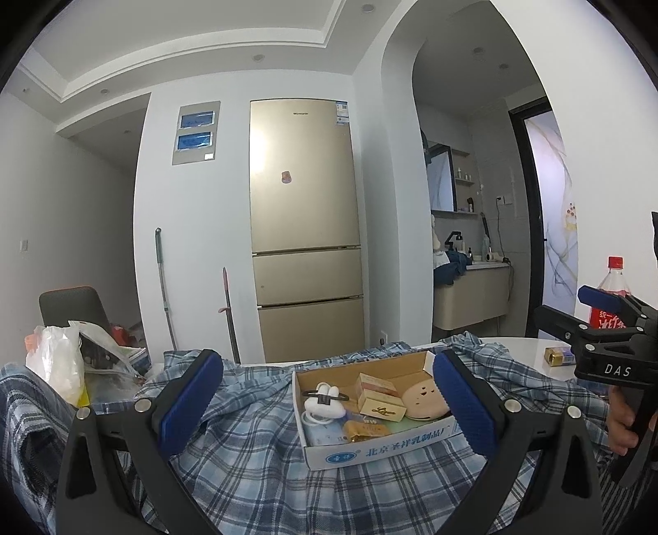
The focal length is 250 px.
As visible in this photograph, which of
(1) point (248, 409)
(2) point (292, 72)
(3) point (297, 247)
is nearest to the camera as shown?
(1) point (248, 409)

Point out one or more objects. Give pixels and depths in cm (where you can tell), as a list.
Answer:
- blue plaid shirt (255, 465): 21.3 cm
- small gold pack (559, 356)
- gold fridge (304, 264): 117.8 cm
- white plastic bag (57, 362)
- open cardboard box (371, 449): 21.4 cm

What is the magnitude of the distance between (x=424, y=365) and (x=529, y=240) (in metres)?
1.883

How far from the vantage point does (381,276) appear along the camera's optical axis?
5.340 feet

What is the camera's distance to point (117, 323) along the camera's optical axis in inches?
91.19

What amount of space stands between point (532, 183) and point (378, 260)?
1.465m

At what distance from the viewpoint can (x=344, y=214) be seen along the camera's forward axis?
1.197 m

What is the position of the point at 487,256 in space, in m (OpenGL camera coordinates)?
(1.324, 0.181, -1.819)

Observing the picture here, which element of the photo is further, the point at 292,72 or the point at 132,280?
the point at 132,280

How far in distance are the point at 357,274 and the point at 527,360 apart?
922 millimetres

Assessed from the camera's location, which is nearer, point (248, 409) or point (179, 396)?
point (179, 396)

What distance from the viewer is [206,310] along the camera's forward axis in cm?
154.7

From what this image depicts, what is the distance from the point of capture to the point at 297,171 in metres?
1.125

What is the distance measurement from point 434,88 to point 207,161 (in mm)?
1920

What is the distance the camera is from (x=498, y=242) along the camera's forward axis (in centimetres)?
186.4

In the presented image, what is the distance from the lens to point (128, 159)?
2.290 m

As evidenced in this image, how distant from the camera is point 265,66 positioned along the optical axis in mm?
1422

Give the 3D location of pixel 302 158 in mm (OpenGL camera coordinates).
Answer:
(-127, 577, -1123)
